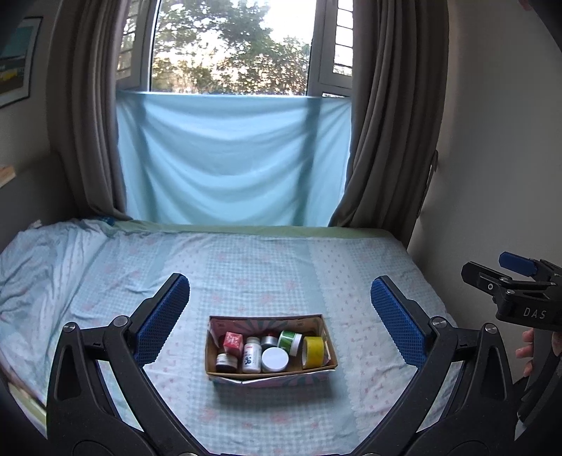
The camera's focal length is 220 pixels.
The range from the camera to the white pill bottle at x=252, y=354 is 48 cm.
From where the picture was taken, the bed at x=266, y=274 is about 79 cm away.
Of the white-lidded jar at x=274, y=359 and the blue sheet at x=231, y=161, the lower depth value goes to the white-lidded jar.
